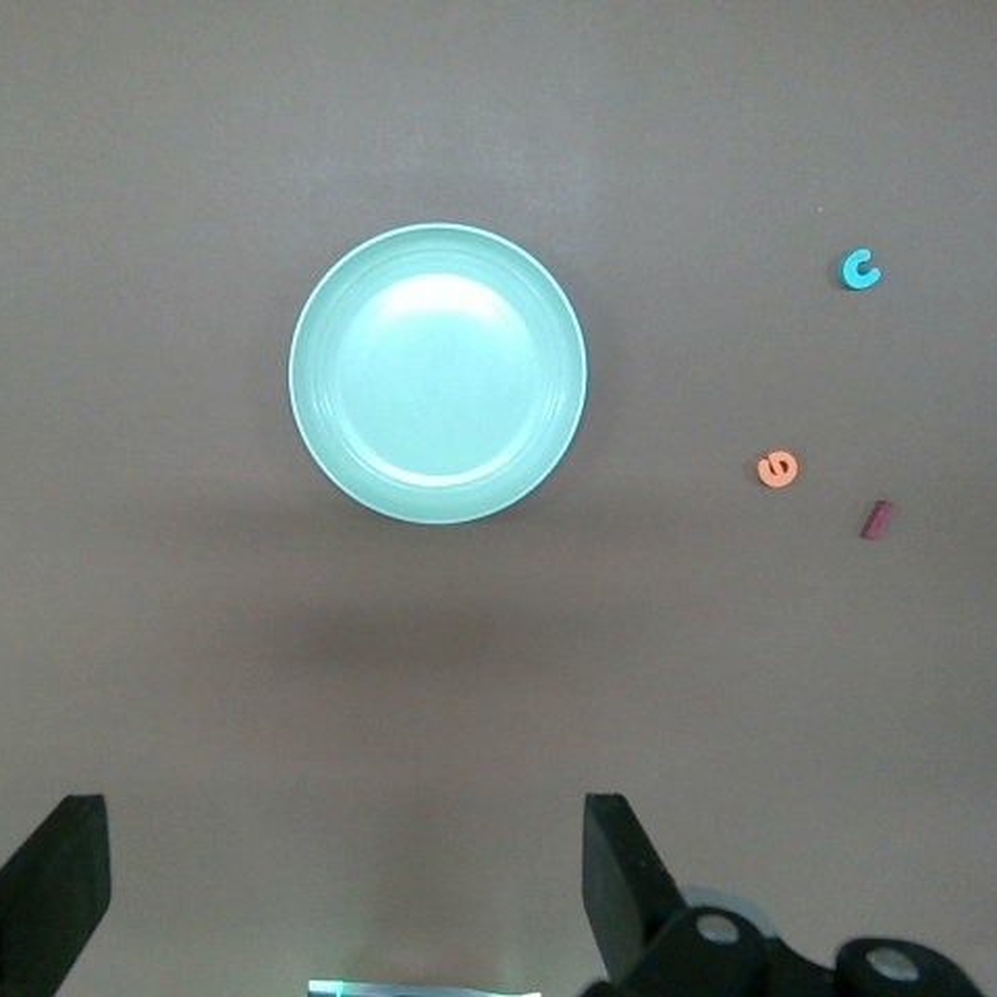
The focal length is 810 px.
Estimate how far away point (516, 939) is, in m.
0.65
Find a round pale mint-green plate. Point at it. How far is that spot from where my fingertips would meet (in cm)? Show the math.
Where the fingertips would meet: pixel (348, 811), depth ≈ 16.4 cm
Round pale mint-green plate: pixel (437, 347), depth ≈ 55.0 cm
Forward = object depth − fingertip depth = 55.0 − 16.4 = 38.6 cm
Right of the fingertips ≈ 3.6 cm
Down from the fingertips ≈ -17.1 cm
Straight-line distance = √(forward² + right² + down²) = √(38.6² + 3.6² + (-17.1)²) = 42.4 cm
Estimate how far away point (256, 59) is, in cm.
51.9
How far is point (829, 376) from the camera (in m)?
0.55
